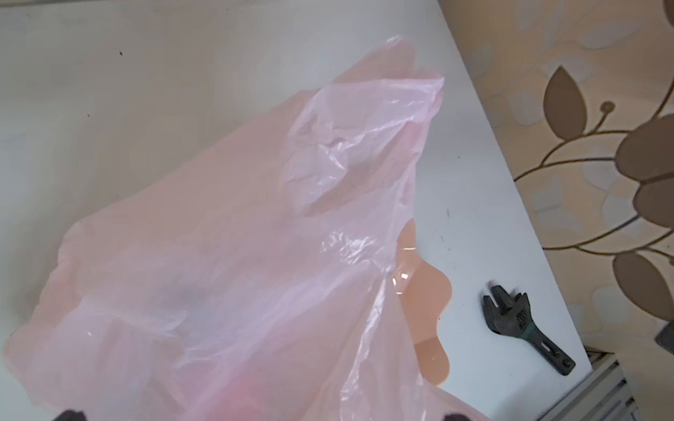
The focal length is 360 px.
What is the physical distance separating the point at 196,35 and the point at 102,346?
15.38 inches

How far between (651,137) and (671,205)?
0.307 ft

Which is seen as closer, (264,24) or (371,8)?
(264,24)

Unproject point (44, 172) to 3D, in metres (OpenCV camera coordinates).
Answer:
(-0.307, -0.039, 0.327)

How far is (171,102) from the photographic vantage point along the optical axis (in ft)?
1.366

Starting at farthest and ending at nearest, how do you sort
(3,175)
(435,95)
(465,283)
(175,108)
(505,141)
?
(505,141)
(465,283)
(175,108)
(3,175)
(435,95)

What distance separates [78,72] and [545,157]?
734 millimetres

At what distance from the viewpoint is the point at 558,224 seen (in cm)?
72.2

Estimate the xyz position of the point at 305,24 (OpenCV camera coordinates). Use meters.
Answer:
(-0.052, -0.259, 0.550)

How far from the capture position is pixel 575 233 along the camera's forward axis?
2.321ft

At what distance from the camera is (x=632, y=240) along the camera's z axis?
0.653 meters

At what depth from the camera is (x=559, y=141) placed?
2.274 feet

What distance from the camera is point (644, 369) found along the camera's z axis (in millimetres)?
683

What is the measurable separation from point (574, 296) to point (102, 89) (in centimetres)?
81.8

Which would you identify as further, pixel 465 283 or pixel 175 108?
pixel 465 283

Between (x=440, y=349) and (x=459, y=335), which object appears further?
(x=459, y=335)

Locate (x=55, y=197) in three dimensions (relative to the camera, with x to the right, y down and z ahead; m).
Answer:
(-0.293, -0.013, 0.326)

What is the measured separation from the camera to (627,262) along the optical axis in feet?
2.185

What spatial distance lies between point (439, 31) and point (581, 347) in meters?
0.552

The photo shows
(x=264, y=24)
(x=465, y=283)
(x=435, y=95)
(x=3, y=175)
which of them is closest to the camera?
(x=435, y=95)

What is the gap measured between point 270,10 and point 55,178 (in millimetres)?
364

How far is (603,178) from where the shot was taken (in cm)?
66.2

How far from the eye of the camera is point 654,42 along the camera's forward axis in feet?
1.915
